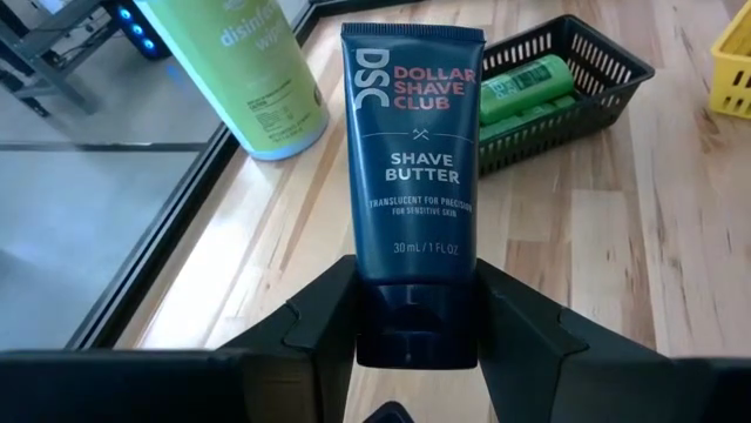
### Estimate the navy shave butter tube's real width, not how big it looks in the image. Answer in cm.
3.3

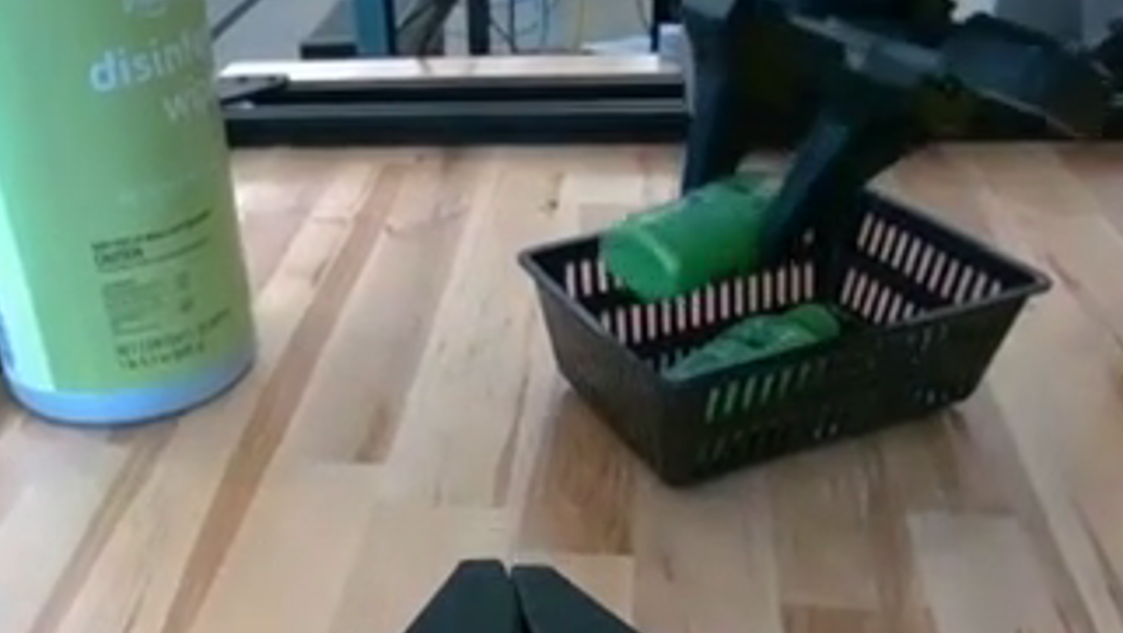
### Estimate the green bottle at (x=676, y=243)'s real width, not how big it looks in the image. Answer in cm.
3.3

